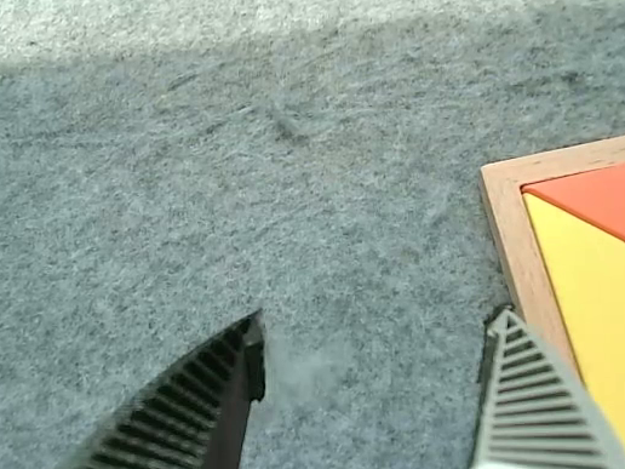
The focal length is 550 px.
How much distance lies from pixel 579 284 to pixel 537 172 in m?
0.037

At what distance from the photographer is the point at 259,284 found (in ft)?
0.601

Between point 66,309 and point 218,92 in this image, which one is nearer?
point 66,309

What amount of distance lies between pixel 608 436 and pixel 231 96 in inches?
6.77

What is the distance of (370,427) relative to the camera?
16.2 centimetres

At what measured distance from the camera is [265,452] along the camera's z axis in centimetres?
16.4

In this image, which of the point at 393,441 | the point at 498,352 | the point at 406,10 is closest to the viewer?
the point at 498,352

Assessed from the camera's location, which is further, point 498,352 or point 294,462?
point 294,462

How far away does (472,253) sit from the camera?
175 mm

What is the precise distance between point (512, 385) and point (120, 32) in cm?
21.4

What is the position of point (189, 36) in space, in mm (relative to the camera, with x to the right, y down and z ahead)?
(-51, -82, 227)

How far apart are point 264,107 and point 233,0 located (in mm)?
56

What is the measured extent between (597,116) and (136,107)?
0.168 metres

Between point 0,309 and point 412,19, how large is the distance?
0.186 metres

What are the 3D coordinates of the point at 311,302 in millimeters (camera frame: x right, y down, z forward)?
(0, 22, 178)

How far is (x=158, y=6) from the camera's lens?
23.6cm

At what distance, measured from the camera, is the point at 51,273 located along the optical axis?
19.8 cm

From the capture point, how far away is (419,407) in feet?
0.529

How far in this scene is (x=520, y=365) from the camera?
9.8 centimetres

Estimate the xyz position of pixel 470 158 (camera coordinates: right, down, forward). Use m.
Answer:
(0.053, -0.026, 0.186)

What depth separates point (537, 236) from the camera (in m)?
0.164

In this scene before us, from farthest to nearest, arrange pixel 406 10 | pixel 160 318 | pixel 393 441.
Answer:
pixel 406 10, pixel 160 318, pixel 393 441

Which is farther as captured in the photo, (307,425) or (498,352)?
(307,425)
